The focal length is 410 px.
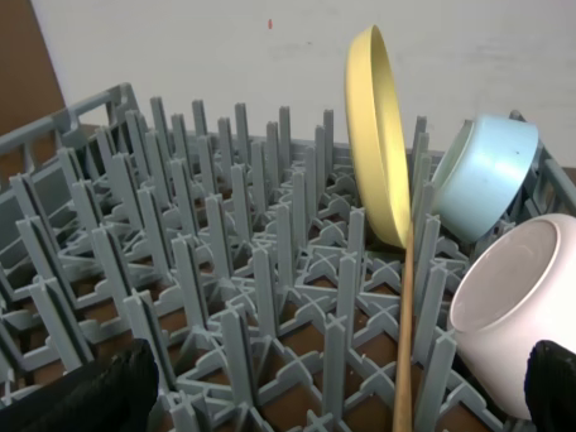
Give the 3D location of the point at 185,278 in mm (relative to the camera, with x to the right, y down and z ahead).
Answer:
(-69, 42, 288)

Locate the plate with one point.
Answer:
[380, 132]

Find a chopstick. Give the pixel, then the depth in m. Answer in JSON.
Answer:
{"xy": [408, 332], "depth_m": 0.252}

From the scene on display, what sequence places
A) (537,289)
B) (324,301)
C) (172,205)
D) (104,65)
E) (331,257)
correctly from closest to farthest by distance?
(537,289) < (324,301) < (331,257) < (172,205) < (104,65)

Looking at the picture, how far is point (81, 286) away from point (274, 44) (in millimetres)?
383

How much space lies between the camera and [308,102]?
23.16 inches

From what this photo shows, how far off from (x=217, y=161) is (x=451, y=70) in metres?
0.324

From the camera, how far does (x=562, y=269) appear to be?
183mm

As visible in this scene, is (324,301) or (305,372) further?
(324,301)

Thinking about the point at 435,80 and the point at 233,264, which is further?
the point at 435,80

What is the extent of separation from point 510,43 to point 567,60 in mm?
77

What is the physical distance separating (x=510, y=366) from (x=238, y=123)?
0.399 m

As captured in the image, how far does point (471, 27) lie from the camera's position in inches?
19.27

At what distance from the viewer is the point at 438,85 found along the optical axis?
533mm

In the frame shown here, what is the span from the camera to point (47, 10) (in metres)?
0.607

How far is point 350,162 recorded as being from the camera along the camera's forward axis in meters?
0.530

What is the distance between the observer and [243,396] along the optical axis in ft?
0.818

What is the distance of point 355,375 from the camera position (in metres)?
0.268

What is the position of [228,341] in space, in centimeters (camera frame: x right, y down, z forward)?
(-3.2, 6.9, 22.9)
